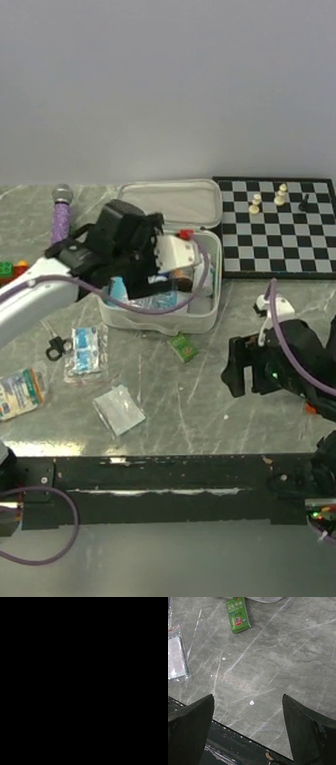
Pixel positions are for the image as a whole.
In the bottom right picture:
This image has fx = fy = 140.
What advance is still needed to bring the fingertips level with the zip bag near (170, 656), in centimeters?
15.6 centimeters
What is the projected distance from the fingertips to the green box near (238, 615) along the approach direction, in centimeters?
16.9 centimeters
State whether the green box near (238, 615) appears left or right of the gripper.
left
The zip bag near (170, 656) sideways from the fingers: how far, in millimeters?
left by 183 millimeters
